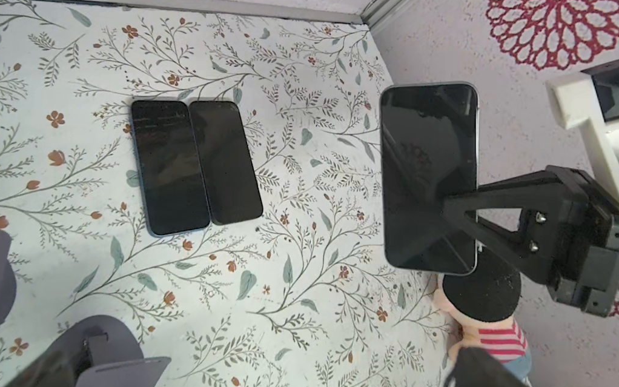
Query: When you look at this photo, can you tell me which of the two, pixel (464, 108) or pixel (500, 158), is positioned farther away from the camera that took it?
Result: Pixel (500, 158)
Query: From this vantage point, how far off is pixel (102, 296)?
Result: 37.1 centimeters
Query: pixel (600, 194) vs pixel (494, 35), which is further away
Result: Pixel (494, 35)
